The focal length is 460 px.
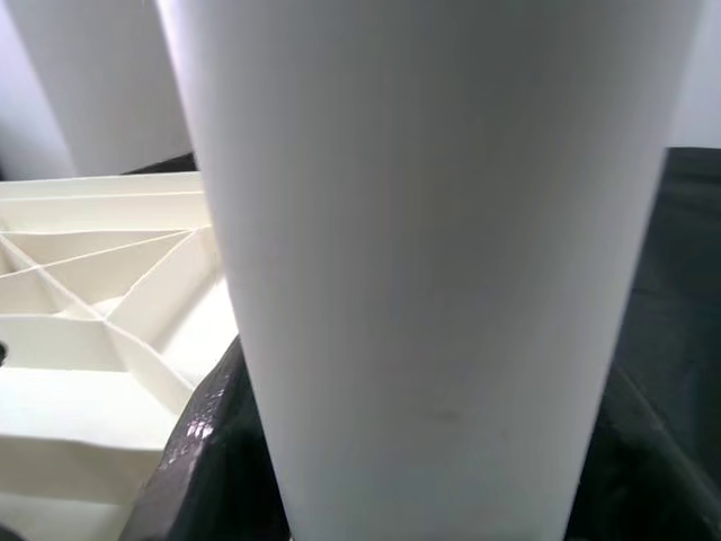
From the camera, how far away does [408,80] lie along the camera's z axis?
40 mm

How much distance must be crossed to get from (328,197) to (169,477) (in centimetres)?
4.0

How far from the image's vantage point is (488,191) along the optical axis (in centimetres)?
4.6

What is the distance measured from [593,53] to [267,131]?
1.22 inches

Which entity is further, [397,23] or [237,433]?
[237,433]

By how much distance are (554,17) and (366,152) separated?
0.78 inches

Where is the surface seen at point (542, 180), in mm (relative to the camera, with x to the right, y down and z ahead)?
(18, -8, 46)

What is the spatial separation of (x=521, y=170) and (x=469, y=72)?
11mm

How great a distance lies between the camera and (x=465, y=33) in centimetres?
3.9

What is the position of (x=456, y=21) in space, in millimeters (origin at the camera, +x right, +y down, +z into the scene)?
(8, -20, 38)

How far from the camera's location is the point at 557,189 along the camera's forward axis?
1.82 inches

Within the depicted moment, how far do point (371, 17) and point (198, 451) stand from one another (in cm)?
5.2

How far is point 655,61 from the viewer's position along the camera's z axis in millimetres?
43

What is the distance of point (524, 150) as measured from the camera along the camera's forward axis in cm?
4.4

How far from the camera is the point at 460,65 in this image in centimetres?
4.0

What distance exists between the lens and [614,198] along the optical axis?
48 millimetres

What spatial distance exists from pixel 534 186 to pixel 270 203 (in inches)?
1.07

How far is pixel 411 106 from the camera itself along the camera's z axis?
4.1 cm

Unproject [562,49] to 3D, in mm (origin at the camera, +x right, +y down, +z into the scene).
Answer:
(18, -19, 41)
